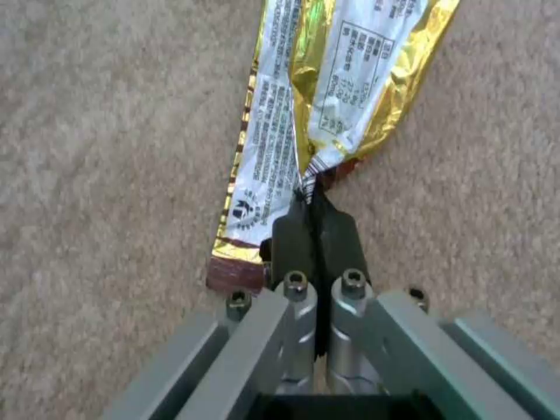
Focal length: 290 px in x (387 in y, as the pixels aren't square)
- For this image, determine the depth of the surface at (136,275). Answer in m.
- 0.115 metres
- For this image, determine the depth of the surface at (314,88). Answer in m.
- 0.112 metres
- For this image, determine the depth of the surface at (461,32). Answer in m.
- 0.129 metres
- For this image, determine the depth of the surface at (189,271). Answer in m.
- 0.115 metres
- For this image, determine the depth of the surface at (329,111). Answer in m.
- 0.112 metres
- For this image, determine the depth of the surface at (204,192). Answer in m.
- 0.120 metres
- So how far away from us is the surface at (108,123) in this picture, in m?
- 0.125 metres
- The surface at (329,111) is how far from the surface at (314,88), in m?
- 0.009 metres
